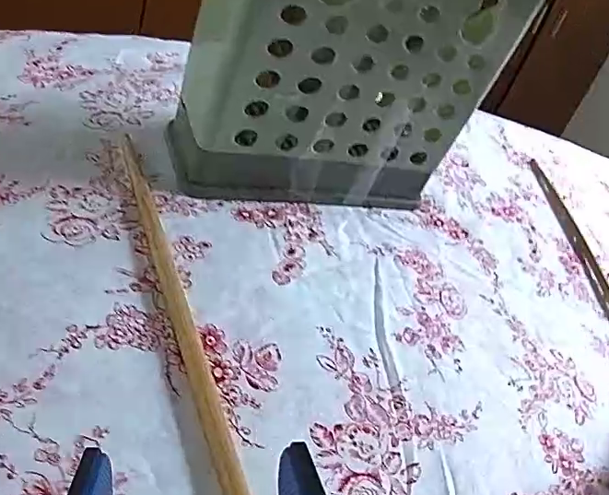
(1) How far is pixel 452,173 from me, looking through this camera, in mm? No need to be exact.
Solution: 342 mm
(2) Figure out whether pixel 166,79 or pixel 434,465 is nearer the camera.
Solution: Pixel 434,465
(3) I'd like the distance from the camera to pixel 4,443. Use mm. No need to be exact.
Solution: 132 mm
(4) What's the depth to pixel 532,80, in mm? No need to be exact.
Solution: 1749 mm
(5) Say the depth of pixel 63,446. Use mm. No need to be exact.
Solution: 139 mm
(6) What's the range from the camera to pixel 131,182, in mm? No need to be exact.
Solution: 227 mm
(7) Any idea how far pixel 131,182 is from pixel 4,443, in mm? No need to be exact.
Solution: 125 mm
